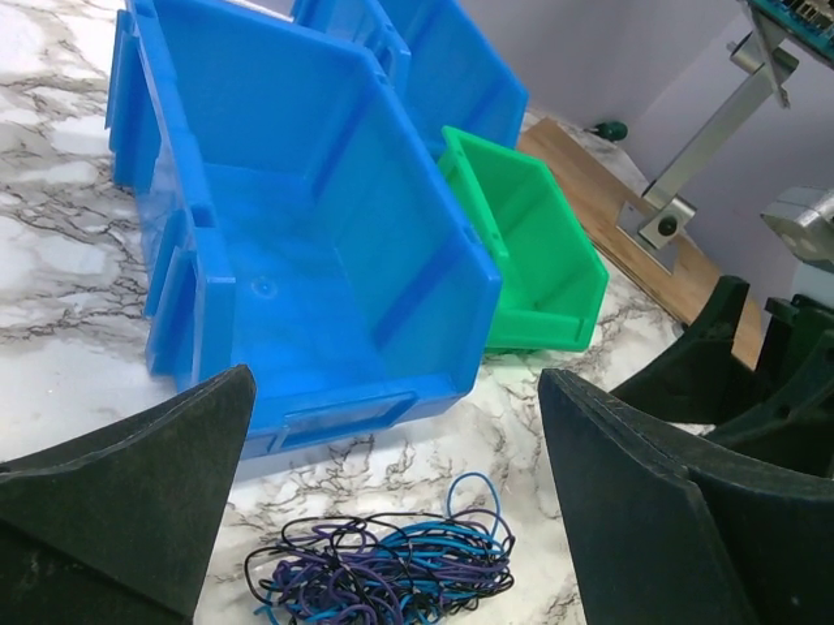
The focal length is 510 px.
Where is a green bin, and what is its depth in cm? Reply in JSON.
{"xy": [508, 192], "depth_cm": 49.3}
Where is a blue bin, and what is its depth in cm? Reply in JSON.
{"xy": [314, 254], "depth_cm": 36.4}
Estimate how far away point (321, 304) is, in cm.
34.0
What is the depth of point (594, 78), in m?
0.816
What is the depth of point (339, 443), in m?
0.292
